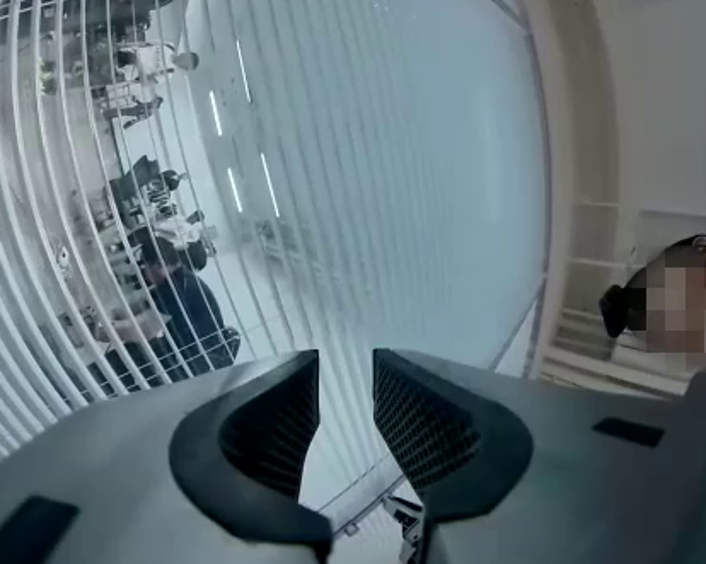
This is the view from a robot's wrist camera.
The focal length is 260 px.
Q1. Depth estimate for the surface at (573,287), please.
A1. about 182.3 cm

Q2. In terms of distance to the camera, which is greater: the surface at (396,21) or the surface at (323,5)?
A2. the surface at (396,21)

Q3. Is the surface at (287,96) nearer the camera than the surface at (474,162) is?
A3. yes

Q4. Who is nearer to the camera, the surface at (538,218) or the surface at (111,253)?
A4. the surface at (111,253)

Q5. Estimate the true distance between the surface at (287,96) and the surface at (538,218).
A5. about 104.5 cm

